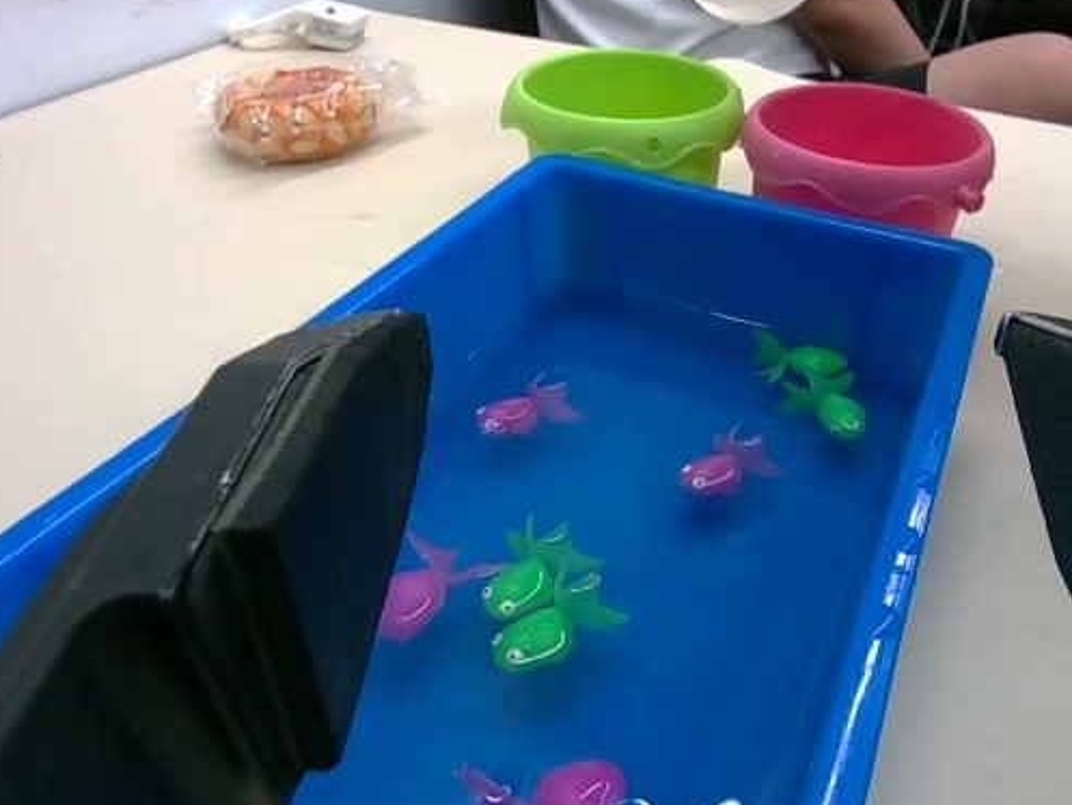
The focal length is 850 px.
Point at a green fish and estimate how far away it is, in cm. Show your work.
Pixel: (842, 413)
Endpoints: (781, 406), (861, 406)
Span in the image = 861 − 781 = 80 px
Actual span ≈ 3.2 cm
Distance = focal length × actual span ÷ span in the image = 850 × 3.2 ÷ 80 = 34.0 cm
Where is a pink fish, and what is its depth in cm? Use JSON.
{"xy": [712, 478], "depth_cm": 29.9}
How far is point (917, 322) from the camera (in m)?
0.327
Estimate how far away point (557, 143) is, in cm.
38.2
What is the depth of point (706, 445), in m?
0.319
